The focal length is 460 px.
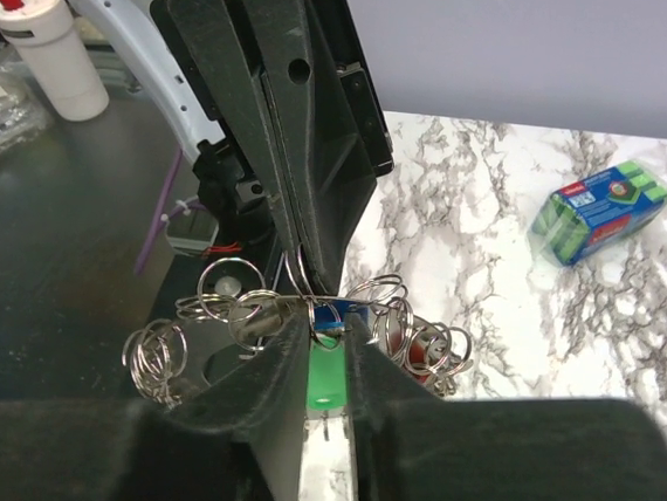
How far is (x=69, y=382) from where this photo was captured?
0.468 metres

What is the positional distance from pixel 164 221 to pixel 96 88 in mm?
269

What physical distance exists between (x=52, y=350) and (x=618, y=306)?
62.0 cm

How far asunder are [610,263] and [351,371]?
54.6 centimetres

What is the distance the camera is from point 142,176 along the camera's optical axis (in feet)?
2.074

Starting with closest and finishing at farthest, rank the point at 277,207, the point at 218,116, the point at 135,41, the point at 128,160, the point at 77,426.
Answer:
the point at 77,426
the point at 277,207
the point at 218,116
the point at 135,41
the point at 128,160

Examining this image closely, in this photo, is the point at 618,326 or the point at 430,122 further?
the point at 430,122

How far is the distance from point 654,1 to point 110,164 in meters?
0.731

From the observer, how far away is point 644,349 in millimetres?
472

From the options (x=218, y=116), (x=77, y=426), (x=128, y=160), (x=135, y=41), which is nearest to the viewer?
(x=77, y=426)

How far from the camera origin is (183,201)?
60.3cm

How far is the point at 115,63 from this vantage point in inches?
29.85

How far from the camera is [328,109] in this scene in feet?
0.638

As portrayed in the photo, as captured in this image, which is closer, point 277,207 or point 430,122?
point 277,207

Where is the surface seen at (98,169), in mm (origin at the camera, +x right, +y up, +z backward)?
(-324, 112, -641)

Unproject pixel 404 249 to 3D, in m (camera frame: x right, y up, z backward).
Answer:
(0.086, 0.000, -0.553)

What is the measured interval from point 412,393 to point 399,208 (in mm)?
519

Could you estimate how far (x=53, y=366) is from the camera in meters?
0.478

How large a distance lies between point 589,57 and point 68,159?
0.735 m

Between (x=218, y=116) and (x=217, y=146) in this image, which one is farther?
(x=217, y=146)

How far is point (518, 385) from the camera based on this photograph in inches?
17.89

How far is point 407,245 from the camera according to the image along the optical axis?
1.829 feet

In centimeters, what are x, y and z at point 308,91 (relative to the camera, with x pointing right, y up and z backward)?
(-0.9, 5.7, -16.6)
